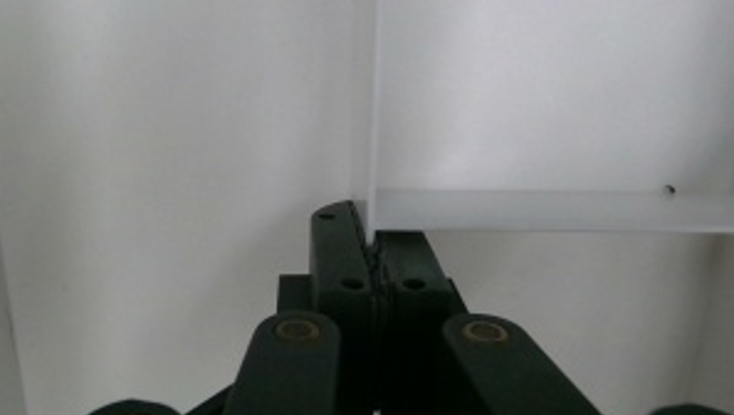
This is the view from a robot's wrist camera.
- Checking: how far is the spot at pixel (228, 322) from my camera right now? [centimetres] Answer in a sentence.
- Relative to the camera, the spot at pixel (228, 322) sits at a depth of 17 centimetres.
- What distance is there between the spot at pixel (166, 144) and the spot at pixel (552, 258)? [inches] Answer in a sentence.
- The straight-line distance between the spot at pixel (166, 144) and the spot at pixel (552, 258) is 5 inches.
